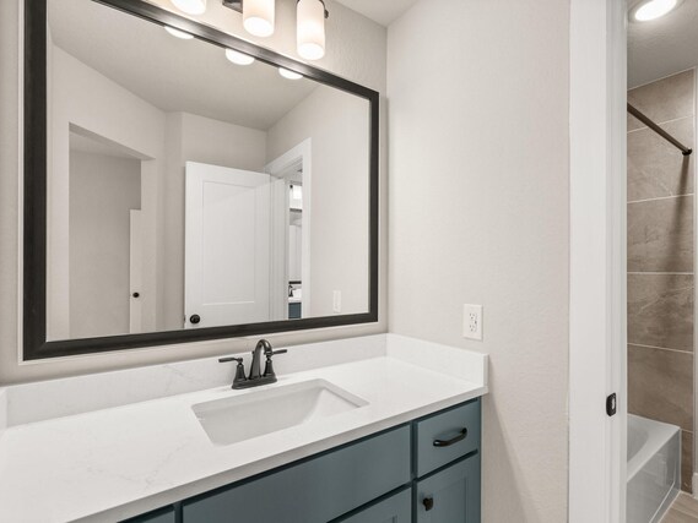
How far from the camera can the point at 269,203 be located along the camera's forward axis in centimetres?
140

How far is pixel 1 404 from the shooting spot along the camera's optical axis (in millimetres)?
877

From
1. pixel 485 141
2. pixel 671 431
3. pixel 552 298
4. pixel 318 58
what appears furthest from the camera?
pixel 671 431

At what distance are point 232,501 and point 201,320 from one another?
25.2 inches

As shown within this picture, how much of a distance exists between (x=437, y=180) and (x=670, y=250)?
67.3 inches

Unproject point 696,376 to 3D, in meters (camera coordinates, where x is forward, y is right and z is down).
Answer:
(1.95, 1.97, 0.65)

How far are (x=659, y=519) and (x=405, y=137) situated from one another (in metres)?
2.31

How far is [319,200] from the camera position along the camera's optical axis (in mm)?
1542

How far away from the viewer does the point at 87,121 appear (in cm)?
105

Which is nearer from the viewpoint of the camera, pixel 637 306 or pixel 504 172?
pixel 504 172

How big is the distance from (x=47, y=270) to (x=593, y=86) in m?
1.54

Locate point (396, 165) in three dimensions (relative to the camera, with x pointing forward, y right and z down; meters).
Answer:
(1.60, 0.22, -0.43)

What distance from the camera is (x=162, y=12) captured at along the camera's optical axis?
1.15 meters

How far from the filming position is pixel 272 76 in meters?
1.39

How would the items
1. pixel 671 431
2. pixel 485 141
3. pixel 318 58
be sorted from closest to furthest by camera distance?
pixel 485 141 → pixel 318 58 → pixel 671 431

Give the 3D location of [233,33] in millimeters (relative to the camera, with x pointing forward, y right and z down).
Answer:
(1277, -404, -807)

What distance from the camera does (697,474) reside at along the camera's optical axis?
6.28 ft

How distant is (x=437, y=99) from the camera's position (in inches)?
54.8

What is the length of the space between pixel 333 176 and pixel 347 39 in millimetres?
592

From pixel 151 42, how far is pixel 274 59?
0.41 m

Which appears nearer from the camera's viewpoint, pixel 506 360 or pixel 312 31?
pixel 506 360

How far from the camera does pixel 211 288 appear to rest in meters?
1.26

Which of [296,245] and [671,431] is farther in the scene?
[671,431]
